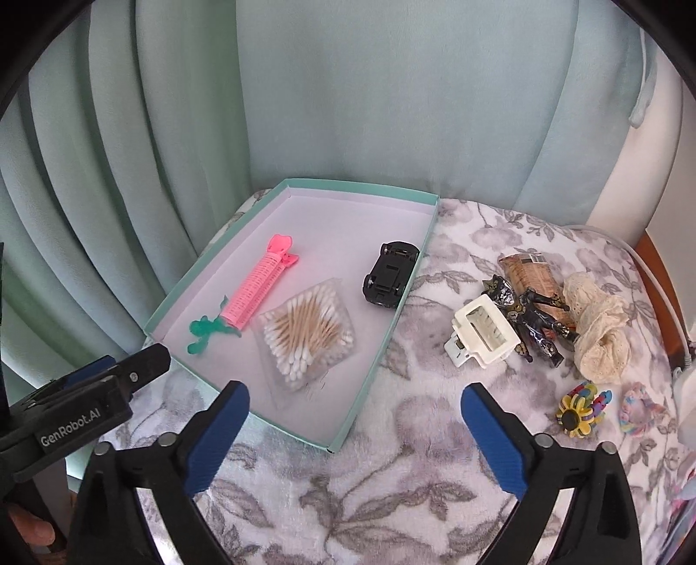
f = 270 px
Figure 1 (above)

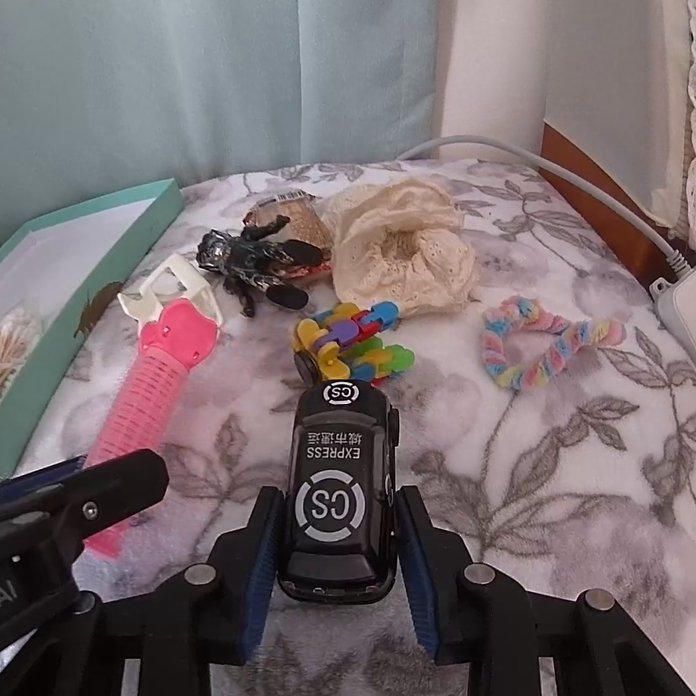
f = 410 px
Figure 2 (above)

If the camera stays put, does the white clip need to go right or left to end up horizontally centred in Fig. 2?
Right
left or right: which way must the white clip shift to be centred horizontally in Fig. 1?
Left
